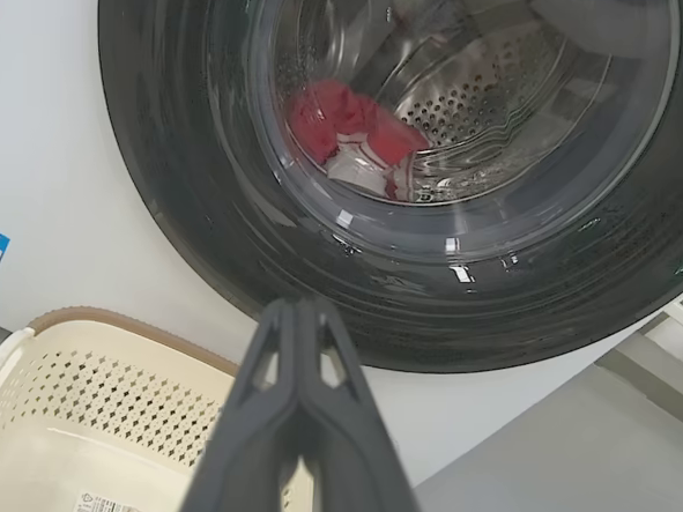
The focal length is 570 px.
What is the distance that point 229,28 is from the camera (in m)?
0.359

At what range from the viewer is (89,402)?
52.7cm

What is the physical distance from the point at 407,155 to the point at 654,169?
207mm

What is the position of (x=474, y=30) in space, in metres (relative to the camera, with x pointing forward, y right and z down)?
(0.444, 0.106, -0.180)

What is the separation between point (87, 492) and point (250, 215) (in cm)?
29.9

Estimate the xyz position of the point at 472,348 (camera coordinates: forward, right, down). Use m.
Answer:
(0.473, 0.106, 0.075)

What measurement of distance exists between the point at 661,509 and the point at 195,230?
3.760ft

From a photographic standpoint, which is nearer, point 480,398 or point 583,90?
point 583,90

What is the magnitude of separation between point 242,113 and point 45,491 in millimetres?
364

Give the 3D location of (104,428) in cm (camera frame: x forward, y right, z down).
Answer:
(54.4, -22.7, 16.5)

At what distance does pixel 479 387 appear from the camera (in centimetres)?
57.0

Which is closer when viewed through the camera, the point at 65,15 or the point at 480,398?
the point at 65,15

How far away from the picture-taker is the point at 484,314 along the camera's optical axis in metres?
0.463

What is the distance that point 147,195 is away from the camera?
15.99 inches

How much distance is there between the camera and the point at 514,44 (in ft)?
1.453

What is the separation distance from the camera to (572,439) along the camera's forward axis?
3.701ft

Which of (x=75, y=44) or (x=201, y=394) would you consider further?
(x=201, y=394)

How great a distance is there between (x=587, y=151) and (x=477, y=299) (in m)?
0.144

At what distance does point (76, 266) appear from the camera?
0.486 metres

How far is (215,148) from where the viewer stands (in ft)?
1.292
